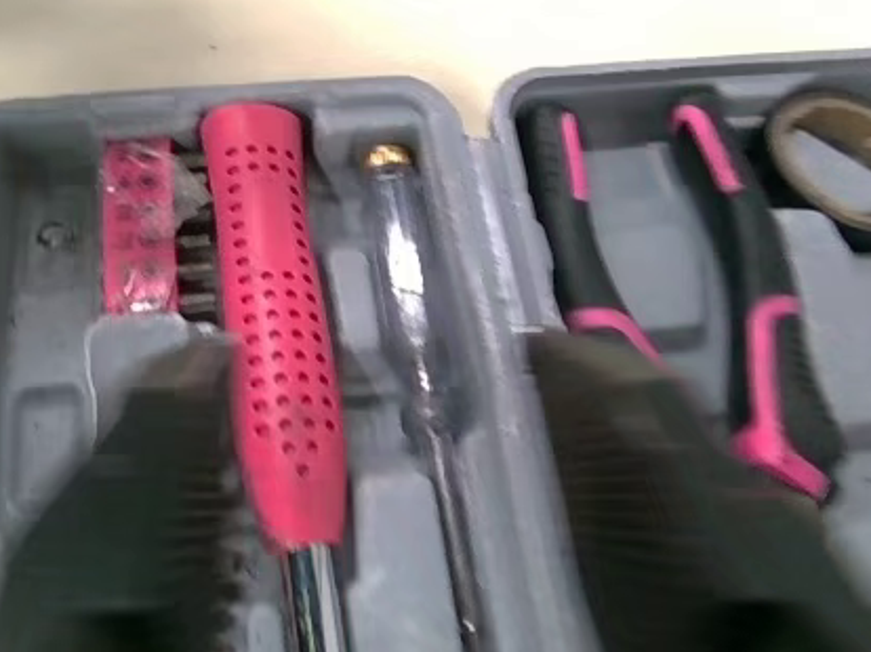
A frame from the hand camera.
I need the width of the pink hammer handle at (289, 400). Report lengths in cm. Roughly is fine. Answer: ~2 centimeters
Please report the distance between the lens and the pink hammer handle at (289, 400). Report lengths in cm. Roughly is fine. Answer: ~17 centimeters
